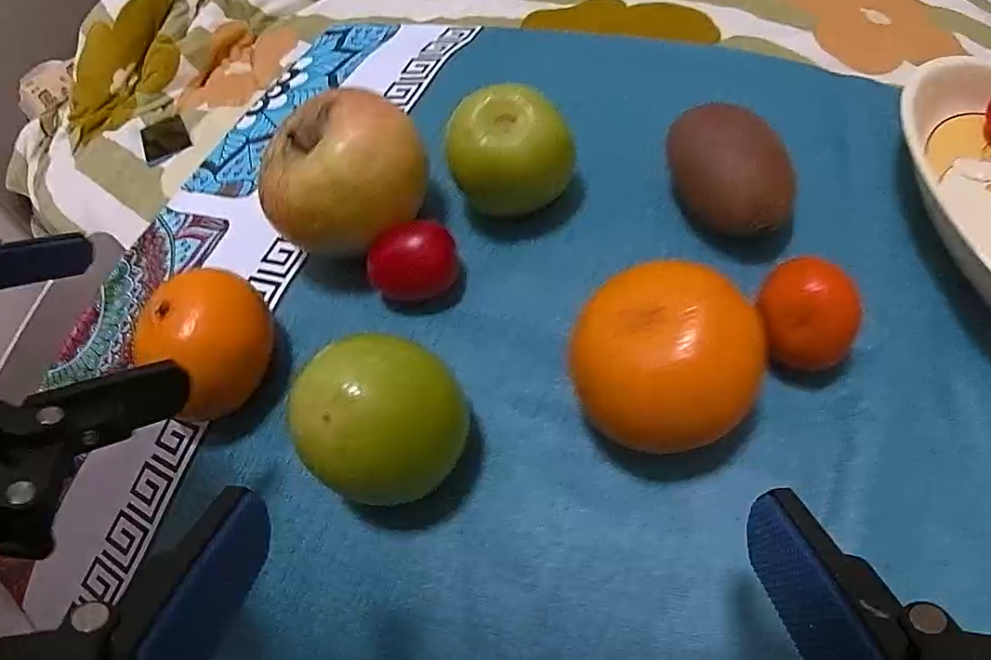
(1) Is the strip of image to the left of the bowl located at [949, 86] wider than the strip to its right?
a. yes
b. no
Solution: a
(2) Is the red tomato located at [412, 258] the wrong answer to 'which is more to the left in this image, the red tomato located at [412, 258] or the large orange located at [666, 347]?'
a. no
b. yes
Solution: a
